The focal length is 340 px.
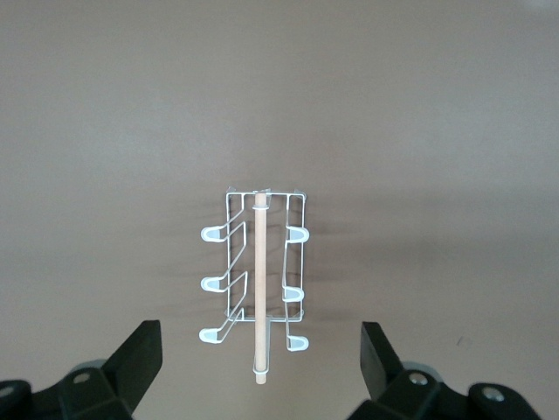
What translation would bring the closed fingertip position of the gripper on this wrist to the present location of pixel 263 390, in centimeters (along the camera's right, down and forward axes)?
(-2.5, 26.9, 46.8)

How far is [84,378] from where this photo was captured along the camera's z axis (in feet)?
0.34

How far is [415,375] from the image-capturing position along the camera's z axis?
0.10 m

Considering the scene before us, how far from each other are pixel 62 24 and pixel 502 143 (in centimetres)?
75.3

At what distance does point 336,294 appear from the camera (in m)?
0.61

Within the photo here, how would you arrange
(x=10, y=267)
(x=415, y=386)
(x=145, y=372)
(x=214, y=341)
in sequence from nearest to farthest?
(x=415, y=386) → (x=145, y=372) → (x=214, y=341) → (x=10, y=267)

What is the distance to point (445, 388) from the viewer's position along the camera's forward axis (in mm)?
106

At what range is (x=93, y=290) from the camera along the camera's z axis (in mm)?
602

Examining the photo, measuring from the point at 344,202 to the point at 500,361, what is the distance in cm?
42.5

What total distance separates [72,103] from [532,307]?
88.3cm

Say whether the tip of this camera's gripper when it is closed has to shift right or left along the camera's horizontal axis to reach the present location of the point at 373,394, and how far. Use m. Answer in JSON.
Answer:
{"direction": "right", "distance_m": 0.046}

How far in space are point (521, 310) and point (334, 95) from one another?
0.52 metres

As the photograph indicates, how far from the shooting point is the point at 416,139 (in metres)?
0.57

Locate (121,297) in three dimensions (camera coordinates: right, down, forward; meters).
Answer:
(-0.288, 0.151, 0.604)

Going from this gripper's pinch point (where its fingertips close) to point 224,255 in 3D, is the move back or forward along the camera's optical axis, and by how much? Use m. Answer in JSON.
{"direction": "forward", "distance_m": 0.431}

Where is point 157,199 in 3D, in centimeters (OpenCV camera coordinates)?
(-21.4, -2.5, 58.1)

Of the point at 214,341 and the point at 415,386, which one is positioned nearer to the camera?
the point at 415,386

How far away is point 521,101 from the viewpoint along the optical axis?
22.18 inches

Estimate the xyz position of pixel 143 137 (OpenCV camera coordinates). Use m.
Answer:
(-0.233, -0.127, 0.566)

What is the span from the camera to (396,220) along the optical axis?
0.59m

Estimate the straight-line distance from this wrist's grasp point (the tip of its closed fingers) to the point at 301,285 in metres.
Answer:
0.45

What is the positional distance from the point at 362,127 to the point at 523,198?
0.31 m

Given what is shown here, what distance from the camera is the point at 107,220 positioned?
585 millimetres

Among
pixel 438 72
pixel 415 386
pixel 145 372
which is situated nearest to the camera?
pixel 415 386

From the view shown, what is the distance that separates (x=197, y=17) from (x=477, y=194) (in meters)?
0.56

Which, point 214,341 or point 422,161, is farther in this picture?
point 422,161

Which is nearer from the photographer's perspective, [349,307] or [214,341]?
[214,341]
